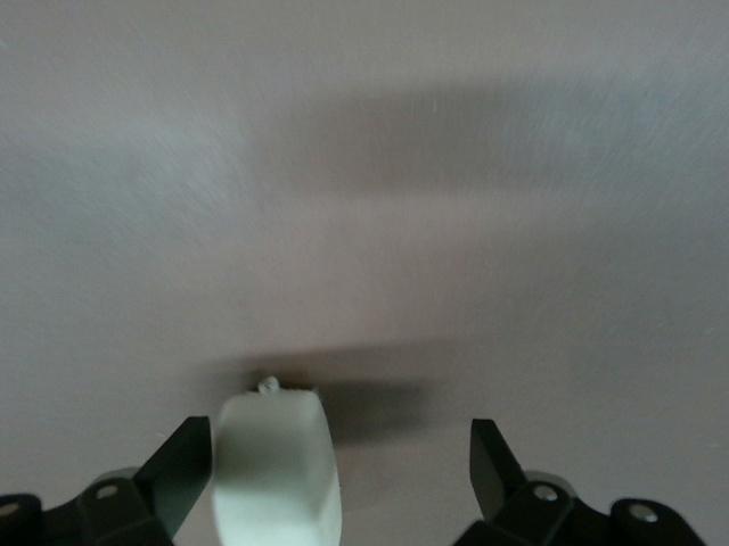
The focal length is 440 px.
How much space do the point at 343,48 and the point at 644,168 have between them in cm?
10.7

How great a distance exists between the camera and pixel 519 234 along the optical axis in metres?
0.153

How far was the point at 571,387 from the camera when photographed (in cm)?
16.9

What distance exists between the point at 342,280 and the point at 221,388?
0.206 ft

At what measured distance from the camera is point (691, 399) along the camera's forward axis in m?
0.171

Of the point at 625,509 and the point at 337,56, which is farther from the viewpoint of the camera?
the point at 337,56

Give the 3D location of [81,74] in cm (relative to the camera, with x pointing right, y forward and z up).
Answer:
(-9.0, 13.7, 6.4)

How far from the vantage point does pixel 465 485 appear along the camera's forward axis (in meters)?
0.180

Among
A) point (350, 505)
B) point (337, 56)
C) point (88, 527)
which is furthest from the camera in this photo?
point (350, 505)

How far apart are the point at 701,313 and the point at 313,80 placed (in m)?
0.161

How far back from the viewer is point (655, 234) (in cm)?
15.3

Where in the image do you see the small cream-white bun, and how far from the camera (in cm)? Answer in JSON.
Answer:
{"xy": [276, 468], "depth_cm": 13.7}

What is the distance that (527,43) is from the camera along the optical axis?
0.137m

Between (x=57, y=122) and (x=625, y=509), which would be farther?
(x=57, y=122)

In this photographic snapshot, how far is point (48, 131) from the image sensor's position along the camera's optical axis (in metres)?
0.142

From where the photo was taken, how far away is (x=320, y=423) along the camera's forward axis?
15.3 centimetres

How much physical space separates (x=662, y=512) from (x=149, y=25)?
0.613 ft

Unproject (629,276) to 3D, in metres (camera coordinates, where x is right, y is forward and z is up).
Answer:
(0.094, 0.157, 0.000)
